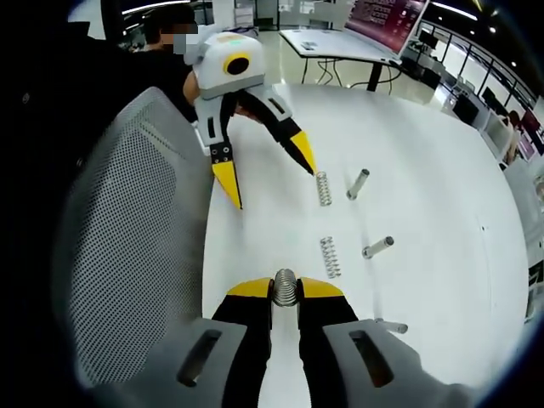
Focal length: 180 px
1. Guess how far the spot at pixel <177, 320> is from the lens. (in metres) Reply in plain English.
In this image, the depth of the spot at pixel <177, 320> is roughly 0.169 metres.
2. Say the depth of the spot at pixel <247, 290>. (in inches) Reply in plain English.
The estimated depth of the spot at pixel <247, 290> from the camera is 3.5 inches.
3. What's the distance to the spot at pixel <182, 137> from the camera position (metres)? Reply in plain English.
The distance between the lens and the spot at pixel <182, 137> is 0.242 metres.
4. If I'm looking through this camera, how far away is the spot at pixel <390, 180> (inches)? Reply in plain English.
From the viewpoint of this photo, the spot at pixel <390, 180> is 10.7 inches away.
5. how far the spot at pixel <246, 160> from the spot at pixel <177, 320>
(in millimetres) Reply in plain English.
Going straight from the spot at pixel <246, 160> to the spot at pixel <177, 320> covers 269 millimetres.
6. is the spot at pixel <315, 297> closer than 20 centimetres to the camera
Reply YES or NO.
YES.
